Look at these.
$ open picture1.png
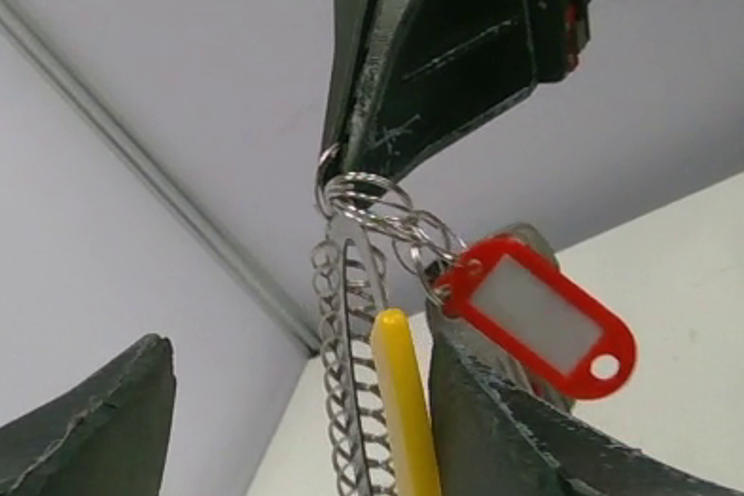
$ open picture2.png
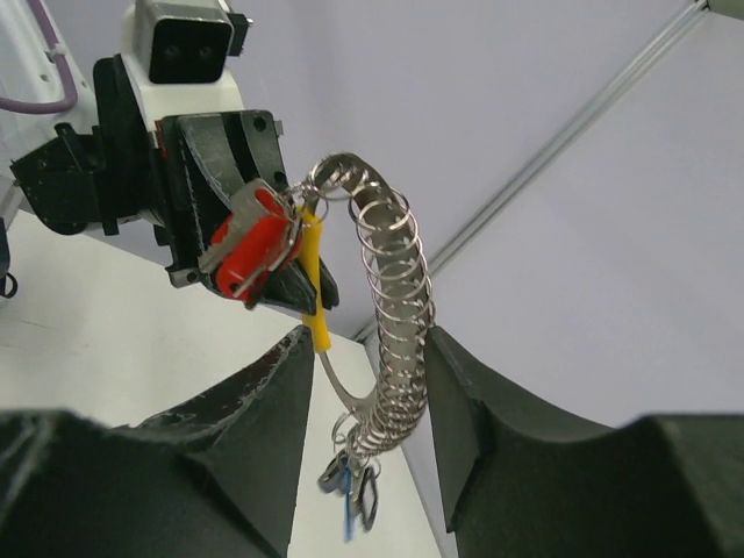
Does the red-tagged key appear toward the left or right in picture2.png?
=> Left
